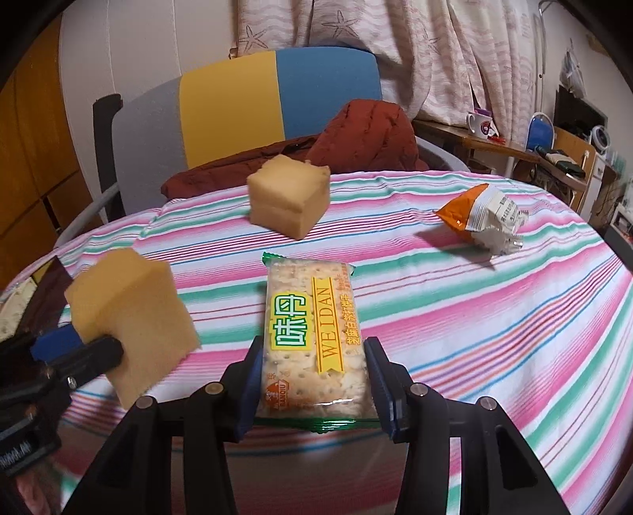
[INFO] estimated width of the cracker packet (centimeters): 5
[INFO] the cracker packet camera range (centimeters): 11
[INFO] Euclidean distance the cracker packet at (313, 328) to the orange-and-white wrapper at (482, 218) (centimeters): 19
